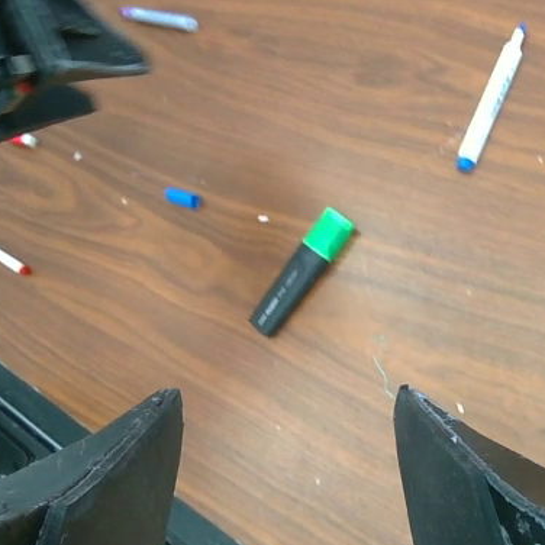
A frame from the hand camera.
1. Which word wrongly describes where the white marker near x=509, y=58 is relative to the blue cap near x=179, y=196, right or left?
left
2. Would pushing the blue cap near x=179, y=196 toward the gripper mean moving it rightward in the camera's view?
yes
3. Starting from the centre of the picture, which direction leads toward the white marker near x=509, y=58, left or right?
right
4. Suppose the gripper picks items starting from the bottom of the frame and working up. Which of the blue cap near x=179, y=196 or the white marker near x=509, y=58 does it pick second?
the white marker
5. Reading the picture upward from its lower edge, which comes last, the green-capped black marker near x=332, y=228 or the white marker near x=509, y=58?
the white marker
